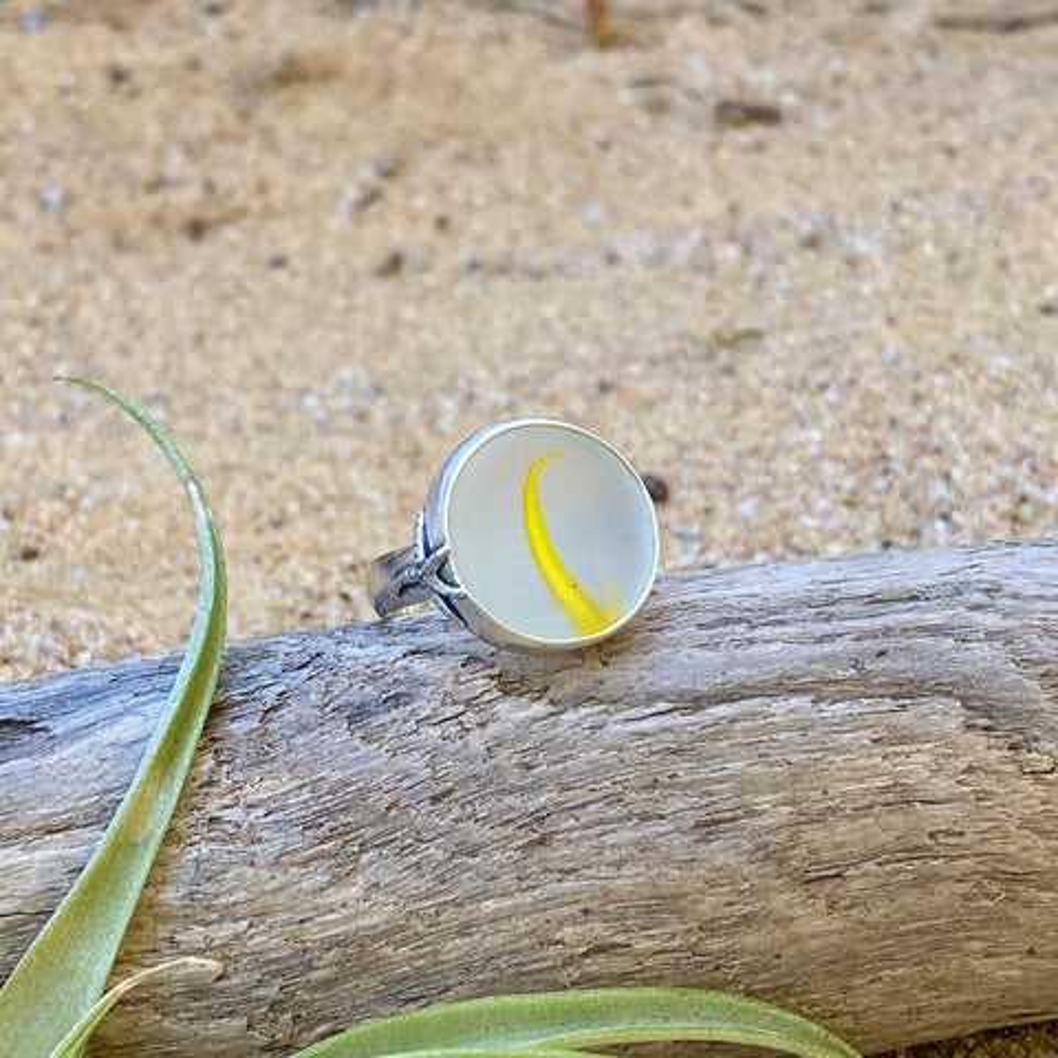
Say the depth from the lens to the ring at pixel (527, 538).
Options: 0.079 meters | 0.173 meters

0.173 meters

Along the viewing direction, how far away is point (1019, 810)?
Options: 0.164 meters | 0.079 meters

0.164 meters

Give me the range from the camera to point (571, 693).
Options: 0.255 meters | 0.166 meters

0.166 meters

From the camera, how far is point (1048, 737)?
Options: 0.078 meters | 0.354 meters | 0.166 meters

0.166 meters

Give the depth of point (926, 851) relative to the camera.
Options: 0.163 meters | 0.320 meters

0.163 meters

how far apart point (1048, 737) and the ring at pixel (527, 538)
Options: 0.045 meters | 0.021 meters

0.045 meters

